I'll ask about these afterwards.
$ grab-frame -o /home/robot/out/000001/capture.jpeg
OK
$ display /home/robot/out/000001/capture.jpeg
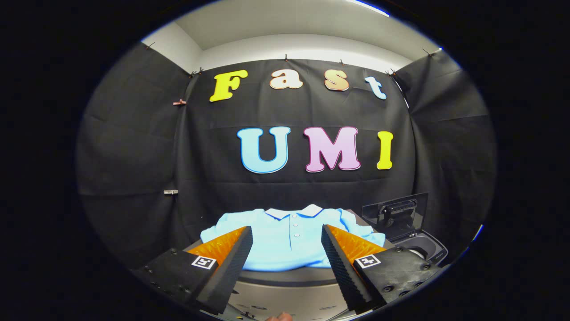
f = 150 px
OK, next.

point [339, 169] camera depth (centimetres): 85
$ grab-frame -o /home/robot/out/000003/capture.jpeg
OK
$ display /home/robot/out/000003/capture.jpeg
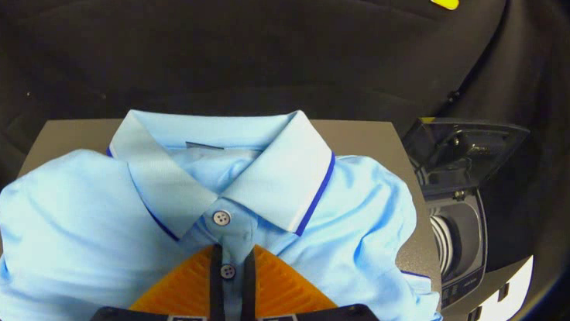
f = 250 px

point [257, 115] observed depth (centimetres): 81
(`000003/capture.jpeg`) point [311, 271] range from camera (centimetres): 14
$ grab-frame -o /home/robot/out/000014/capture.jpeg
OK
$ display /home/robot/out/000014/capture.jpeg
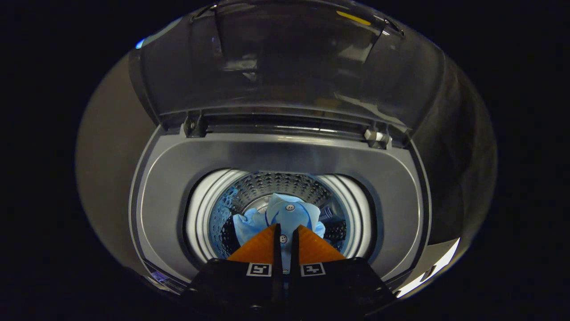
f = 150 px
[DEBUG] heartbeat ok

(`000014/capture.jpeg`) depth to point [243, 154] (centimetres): 18
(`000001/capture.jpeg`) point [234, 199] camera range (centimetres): 84
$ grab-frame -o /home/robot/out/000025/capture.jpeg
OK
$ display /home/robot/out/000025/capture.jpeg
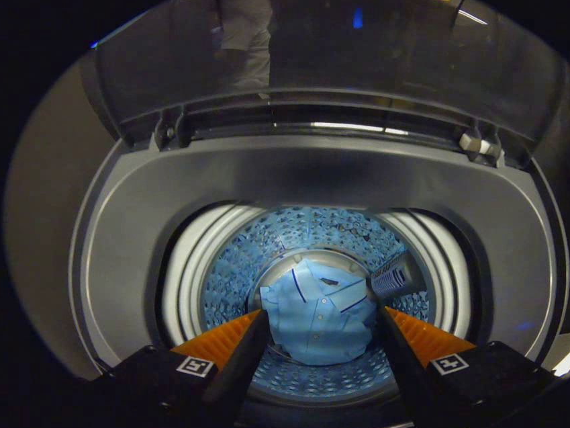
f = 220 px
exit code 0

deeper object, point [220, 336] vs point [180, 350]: point [220, 336]
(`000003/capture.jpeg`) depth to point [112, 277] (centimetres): 11
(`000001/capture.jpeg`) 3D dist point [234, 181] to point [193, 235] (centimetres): 65
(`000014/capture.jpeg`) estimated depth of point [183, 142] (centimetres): 15
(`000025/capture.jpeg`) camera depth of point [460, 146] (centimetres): 12
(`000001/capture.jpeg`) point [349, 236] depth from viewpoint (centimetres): 11
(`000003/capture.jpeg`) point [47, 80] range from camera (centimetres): 43
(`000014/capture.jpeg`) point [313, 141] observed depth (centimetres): 16
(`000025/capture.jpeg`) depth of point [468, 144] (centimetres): 11
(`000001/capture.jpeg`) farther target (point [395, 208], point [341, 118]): point [341, 118]
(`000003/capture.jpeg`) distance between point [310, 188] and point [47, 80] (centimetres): 76
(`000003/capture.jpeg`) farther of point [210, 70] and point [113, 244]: point [210, 70]
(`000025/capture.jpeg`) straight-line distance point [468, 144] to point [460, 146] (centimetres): 1
